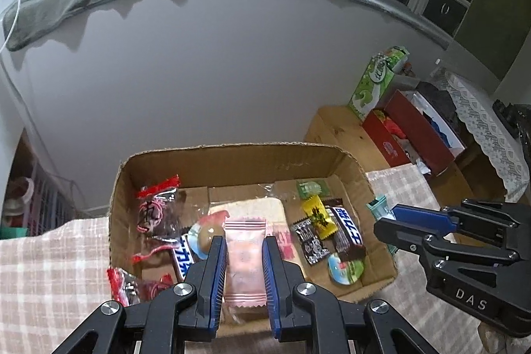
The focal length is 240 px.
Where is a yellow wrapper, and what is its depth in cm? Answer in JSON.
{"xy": [312, 206], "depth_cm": 26.5}
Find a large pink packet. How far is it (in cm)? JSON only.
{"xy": [245, 289], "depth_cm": 11.6}
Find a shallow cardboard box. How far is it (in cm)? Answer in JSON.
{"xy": [212, 173], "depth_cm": 26.4}
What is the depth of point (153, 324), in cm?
5.9
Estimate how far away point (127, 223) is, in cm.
21.2
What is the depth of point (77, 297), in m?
0.187
